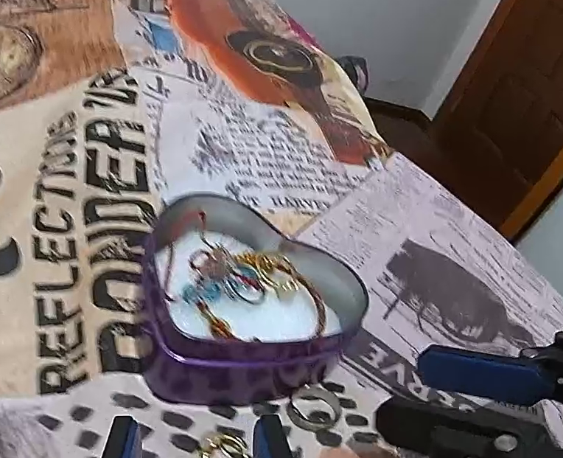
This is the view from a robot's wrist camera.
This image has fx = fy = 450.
How much depth separates point <537, 430> from point <376, 184>? Report lengths in centimetres. Answer in a sentence.
Answer: The distance from the camera to point <376, 184> exceeds that to point <537, 430> by 25.4 centimeters.
In this image, which is closer: point <397, 1> or point <208, 120>? Answer in a sentence.
Answer: Looking at point <397, 1> and point <208, 120>, what sits nearer the lens is point <208, 120>.
How far from the camera would you say point <499, 88> is? Report lengths in centimetres. Answer in a sentence.
Answer: Along the camera's viewing axis, point <499, 88> is 190.4 centimeters out.
From the camera, how far is point <246, 245>? Report lengths in centimetres. Answer in a sentence.
Answer: Looking through the camera, point <246, 245> is about 21.7 centimeters away.
So how far away from us is point <327, 236> in this picture? Report lengths in centimetres. Answer in a sentence.
Answer: The camera is separated from point <327, 236> by 28.6 centimeters.
